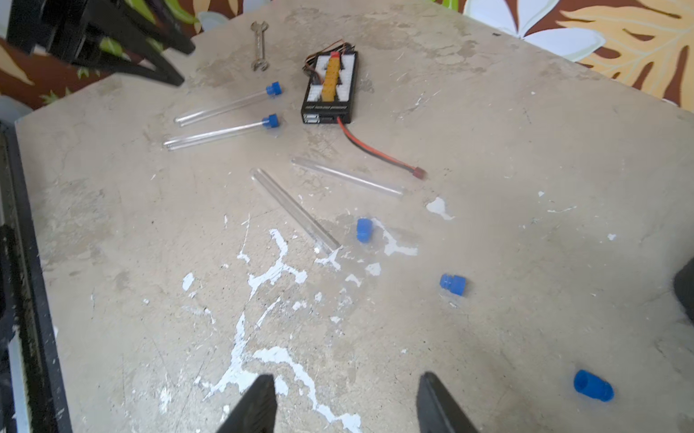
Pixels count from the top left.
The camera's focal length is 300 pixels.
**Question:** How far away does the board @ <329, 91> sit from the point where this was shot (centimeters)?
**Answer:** 41.6

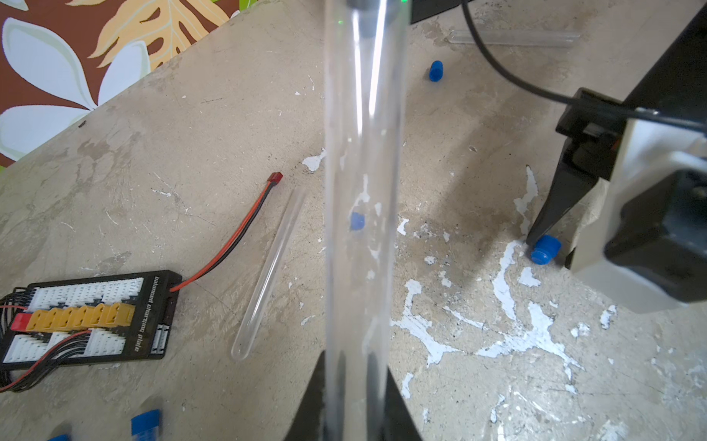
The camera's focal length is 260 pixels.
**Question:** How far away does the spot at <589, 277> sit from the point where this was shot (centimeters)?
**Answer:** 10.6

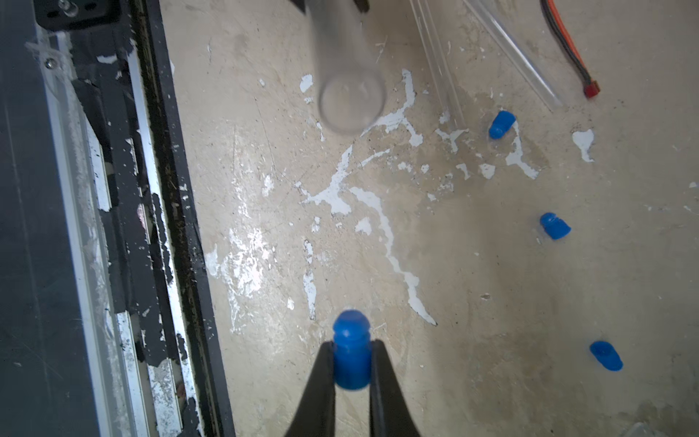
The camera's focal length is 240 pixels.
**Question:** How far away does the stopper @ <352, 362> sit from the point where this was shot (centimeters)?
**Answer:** 8.4

